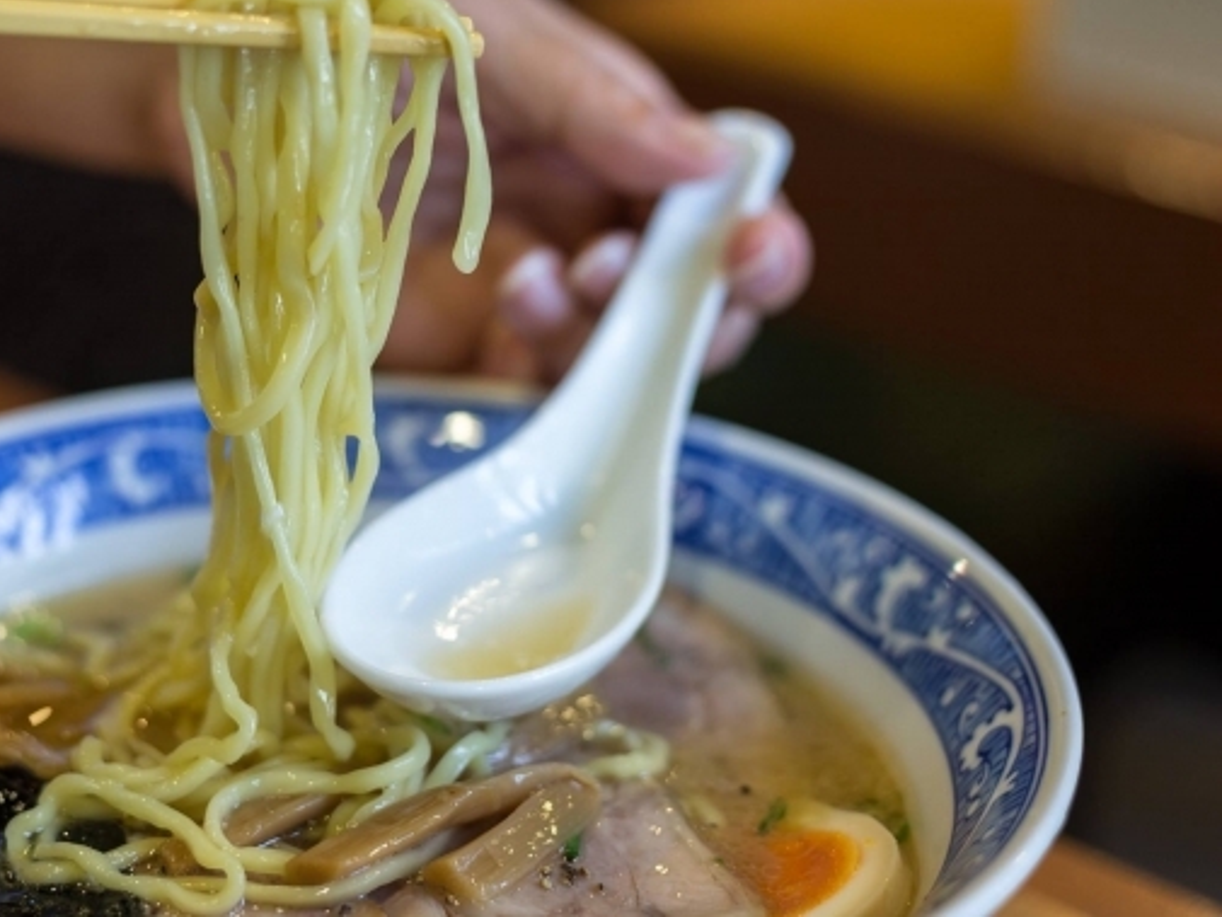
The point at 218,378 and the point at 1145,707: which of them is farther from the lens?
The point at 1145,707 is farther.
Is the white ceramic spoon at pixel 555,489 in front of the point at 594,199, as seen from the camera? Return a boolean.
True
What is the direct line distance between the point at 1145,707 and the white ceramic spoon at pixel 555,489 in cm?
Looks like 24.6 cm.
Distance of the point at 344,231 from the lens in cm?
Close to 35.8 cm.
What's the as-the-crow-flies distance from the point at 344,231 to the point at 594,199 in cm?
13.9 cm or so.
